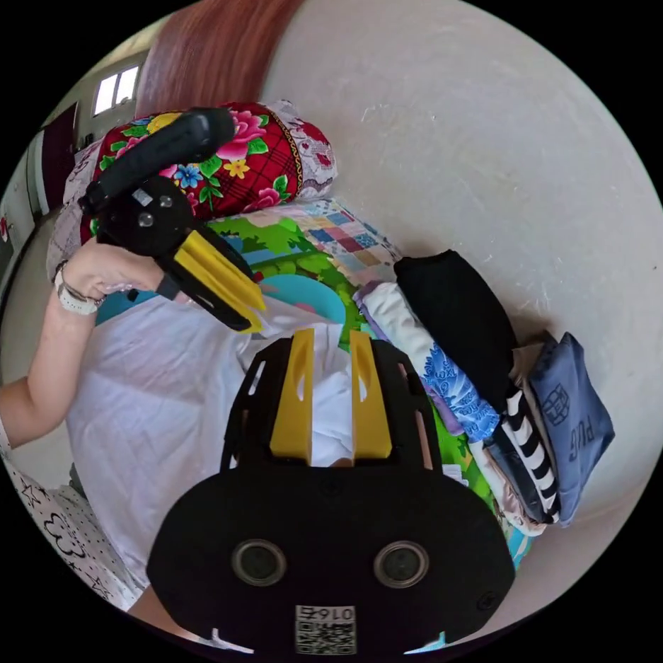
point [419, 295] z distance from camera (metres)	0.340
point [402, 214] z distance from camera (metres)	0.576
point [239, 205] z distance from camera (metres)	0.480
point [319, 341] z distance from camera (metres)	0.302
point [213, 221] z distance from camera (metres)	0.458
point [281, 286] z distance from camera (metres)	0.416
